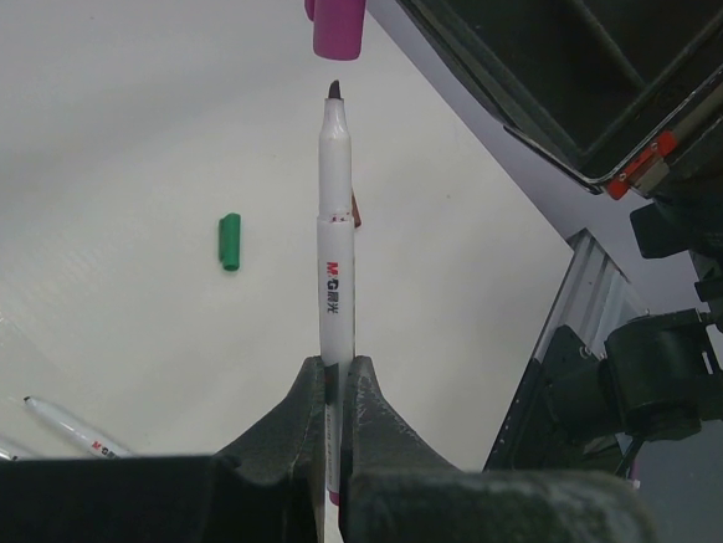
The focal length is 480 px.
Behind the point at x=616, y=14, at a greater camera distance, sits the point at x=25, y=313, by 14 cm.
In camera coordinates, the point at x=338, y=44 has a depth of 11 cm.
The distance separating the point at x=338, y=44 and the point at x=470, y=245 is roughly 41 cm.
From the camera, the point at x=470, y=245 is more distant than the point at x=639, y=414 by 15 cm.
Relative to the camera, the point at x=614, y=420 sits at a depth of 39 cm.
